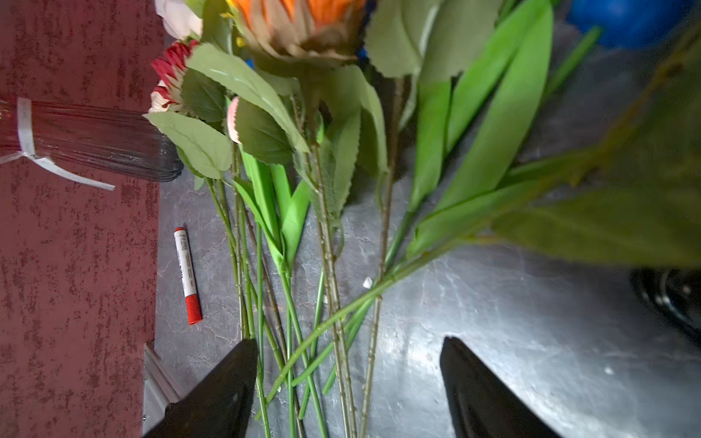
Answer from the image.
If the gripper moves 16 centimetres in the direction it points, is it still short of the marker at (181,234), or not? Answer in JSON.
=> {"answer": true}
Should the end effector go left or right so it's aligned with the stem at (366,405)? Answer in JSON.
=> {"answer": "right"}
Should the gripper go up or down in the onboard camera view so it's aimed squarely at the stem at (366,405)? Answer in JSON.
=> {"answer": "down"}
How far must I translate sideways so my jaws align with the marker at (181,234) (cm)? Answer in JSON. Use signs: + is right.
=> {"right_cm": -26.6}
